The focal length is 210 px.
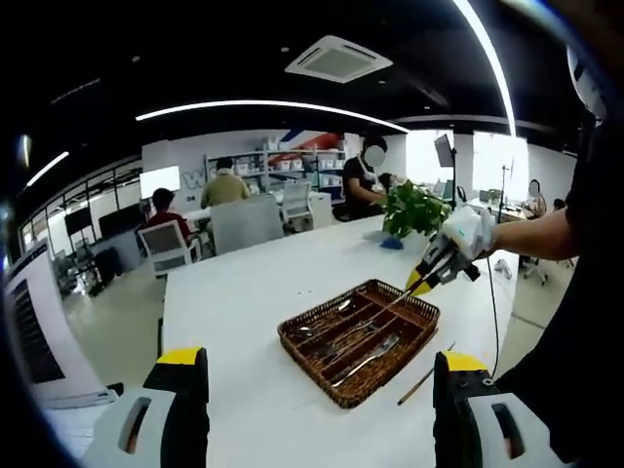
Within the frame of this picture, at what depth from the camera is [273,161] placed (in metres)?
5.09

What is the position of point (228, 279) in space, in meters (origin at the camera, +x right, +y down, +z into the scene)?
(-0.398, 0.102, 0.789)

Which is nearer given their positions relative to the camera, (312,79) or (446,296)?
(446,296)

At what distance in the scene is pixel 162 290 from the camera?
7.322ft

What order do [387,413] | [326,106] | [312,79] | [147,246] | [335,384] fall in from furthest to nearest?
[326,106], [312,79], [147,246], [335,384], [387,413]

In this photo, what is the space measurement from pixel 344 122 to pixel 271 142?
8.141 feet

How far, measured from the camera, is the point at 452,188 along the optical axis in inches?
72.66

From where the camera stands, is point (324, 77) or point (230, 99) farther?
point (230, 99)

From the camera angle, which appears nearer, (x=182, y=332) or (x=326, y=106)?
(x=182, y=332)

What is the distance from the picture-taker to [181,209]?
4.33m

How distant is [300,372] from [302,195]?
2.83 m

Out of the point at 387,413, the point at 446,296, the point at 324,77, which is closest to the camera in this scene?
the point at 387,413

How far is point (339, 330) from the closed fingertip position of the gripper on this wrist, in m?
0.39

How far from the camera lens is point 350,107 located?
408.4 centimetres

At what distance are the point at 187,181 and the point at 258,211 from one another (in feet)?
15.01

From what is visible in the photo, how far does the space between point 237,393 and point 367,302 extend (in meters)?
0.41

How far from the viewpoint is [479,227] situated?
0.758ft

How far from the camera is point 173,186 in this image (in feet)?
7.26

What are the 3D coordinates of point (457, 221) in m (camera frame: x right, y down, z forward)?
(0.194, -0.048, 0.253)

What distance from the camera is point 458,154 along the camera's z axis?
4.25m

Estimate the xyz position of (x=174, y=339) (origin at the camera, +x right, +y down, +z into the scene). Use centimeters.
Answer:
(-44.1, 24.9, 44.9)

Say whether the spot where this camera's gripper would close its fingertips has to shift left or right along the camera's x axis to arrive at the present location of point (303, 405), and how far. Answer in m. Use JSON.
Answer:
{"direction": "left", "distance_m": 0.037}

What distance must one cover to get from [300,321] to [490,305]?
62.2cm

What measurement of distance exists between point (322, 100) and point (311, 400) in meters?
4.93

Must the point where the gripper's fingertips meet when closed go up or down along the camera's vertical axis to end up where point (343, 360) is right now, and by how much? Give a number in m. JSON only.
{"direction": "down", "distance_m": 0.165}

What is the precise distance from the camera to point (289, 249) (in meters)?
1.07

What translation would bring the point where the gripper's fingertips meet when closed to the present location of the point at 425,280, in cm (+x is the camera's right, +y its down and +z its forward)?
(18.0, -0.5, 20.6)
